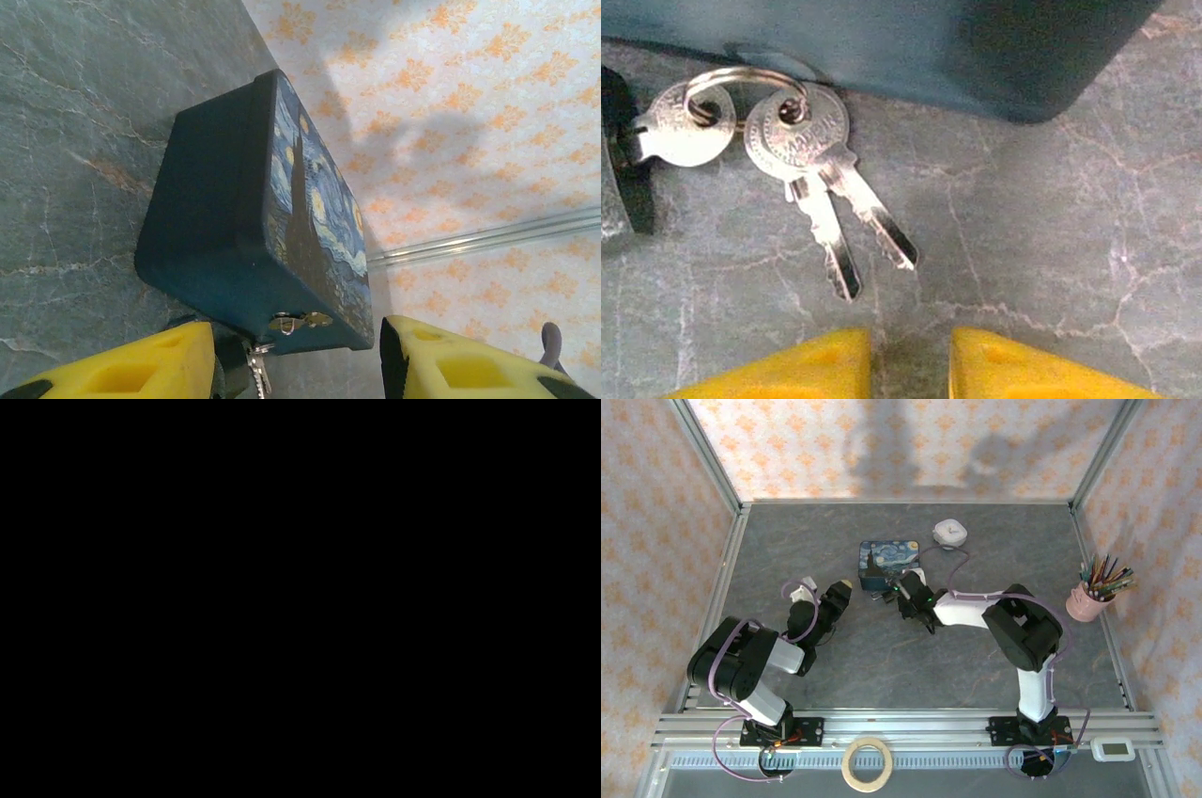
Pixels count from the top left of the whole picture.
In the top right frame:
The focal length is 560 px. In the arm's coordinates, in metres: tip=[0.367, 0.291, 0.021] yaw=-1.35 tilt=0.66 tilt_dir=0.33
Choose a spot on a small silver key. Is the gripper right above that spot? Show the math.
Small silver key: pixel (684, 125)
Going straight down, the gripper lands at: (913, 352)
Offset right in the picture ≈ -0.039 m
Offset up in the picture ≈ 0.040 m
Picture right, in the arm's axes = (cos(yaw), sin(yaw)) = (cos(-1.35), sin(-1.35)) = (0.219, -0.976)
Picture up, in the arm's axes = (-sin(yaw), cos(yaw)) = (0.976, 0.219)
Move = offset right * picture right + offset up * picture up = -0.039 * (0.219, -0.976) + 0.040 * (0.976, 0.219) = (0.030, 0.047) m
Goal = tip + move = (0.367, 0.291) + (0.030, 0.047) = (0.397, 0.338) m
Length of the move = sqrt(0.030^2 + 0.047^2) = 0.056 m
Lined up (within 0.02 m)? 0.056 >= 0.02, so no
